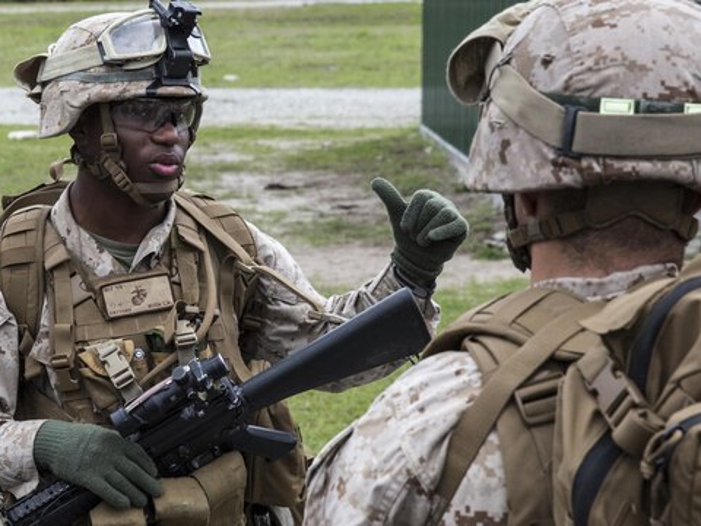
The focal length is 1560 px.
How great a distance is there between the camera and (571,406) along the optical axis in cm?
197

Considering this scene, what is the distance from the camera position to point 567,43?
2.20 m

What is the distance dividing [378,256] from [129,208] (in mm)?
7472

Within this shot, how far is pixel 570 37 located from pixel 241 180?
12.5m

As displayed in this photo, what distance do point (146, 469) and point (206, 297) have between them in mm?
465

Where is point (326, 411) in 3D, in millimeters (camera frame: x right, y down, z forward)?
(-116, 712, 7511)

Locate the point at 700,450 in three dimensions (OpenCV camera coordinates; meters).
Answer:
(0.40, 0.21, 1.80)

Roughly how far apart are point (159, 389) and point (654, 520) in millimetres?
1663

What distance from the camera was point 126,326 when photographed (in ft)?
11.7

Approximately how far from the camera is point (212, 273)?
3.68 meters

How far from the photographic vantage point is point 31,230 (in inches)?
142

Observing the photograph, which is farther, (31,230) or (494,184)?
(31,230)

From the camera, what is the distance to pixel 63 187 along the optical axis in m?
3.84

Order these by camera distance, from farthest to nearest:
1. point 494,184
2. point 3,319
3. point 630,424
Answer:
1. point 3,319
2. point 494,184
3. point 630,424

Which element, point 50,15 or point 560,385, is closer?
point 560,385

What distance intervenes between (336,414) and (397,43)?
2332cm

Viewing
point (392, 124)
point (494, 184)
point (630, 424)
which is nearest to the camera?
point (630, 424)

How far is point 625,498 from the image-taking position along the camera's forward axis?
1.89 meters

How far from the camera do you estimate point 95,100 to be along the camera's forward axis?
3.58 meters

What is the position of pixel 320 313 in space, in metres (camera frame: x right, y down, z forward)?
(-0.07, 0.12, 3.76)

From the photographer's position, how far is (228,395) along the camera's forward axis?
332cm

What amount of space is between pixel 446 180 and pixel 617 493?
11.9 metres

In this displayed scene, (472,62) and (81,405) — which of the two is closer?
(472,62)
